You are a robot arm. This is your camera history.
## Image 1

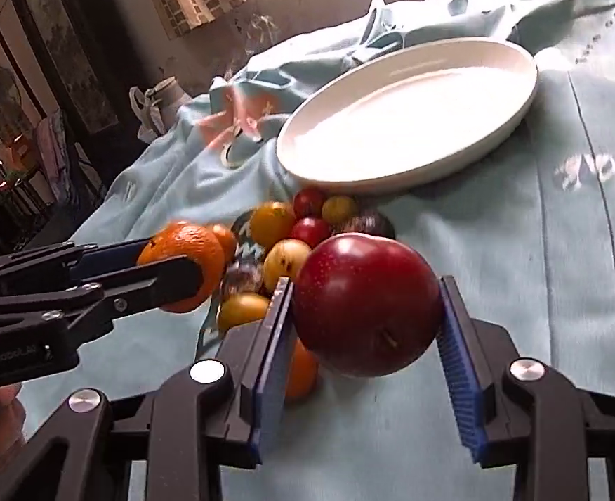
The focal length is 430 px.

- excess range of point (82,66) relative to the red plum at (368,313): 146.7 centimeters.
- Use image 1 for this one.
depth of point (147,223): 47.9 centimeters.
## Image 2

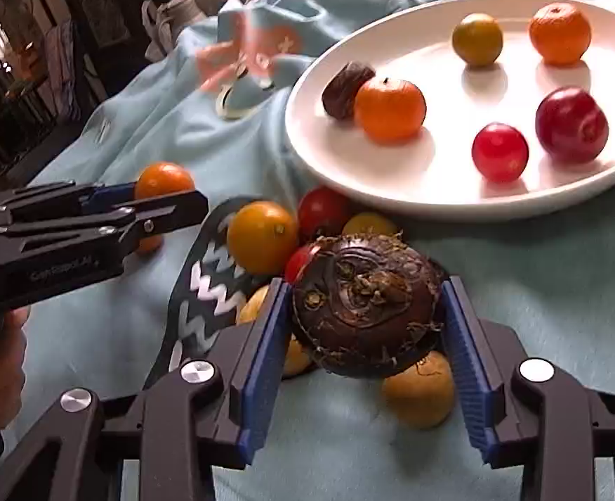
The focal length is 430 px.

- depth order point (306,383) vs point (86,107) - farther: Point (86,107).
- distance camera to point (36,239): 14.7 centimeters.
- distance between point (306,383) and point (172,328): 9.2 centimeters.
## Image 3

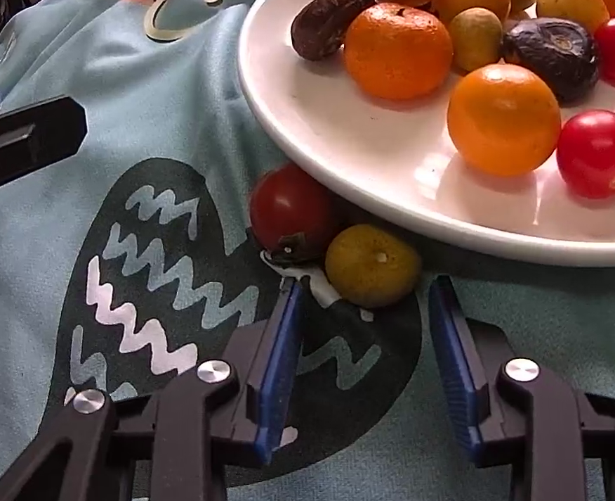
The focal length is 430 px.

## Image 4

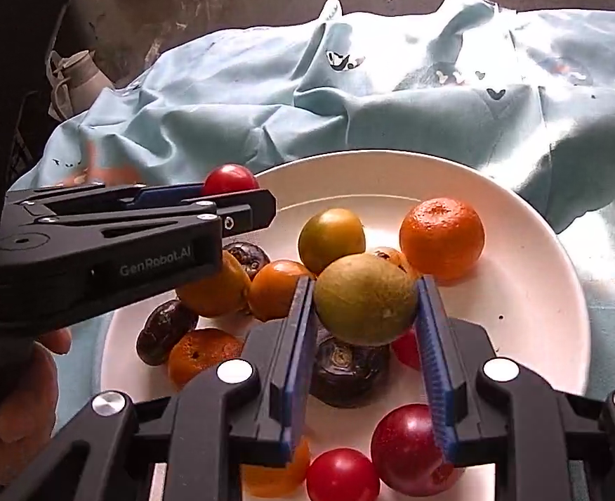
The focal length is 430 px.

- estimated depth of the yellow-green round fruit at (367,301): 10.9 centimeters.
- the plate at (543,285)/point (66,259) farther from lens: The plate at (543,285).
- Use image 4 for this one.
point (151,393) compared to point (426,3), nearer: Point (151,393).
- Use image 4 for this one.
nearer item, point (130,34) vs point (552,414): Point (552,414).
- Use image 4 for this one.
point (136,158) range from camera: 36.1 centimeters.
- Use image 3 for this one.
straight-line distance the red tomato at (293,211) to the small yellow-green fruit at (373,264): 3.0 centimeters.
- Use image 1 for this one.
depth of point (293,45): 82.1 centimeters.
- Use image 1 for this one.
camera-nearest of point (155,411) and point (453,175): Point (155,411).
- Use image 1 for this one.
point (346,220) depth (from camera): 31.5 centimeters.
